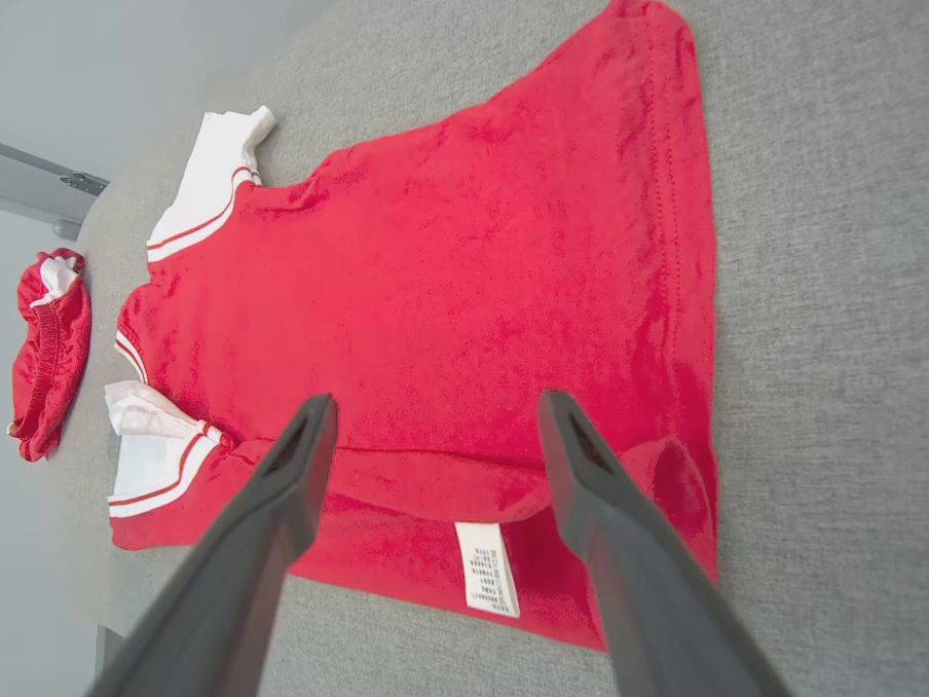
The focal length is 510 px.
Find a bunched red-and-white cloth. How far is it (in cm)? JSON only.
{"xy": [51, 356], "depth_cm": 54.2}
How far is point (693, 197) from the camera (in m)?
0.178
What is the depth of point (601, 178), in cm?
19.6
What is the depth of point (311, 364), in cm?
29.2
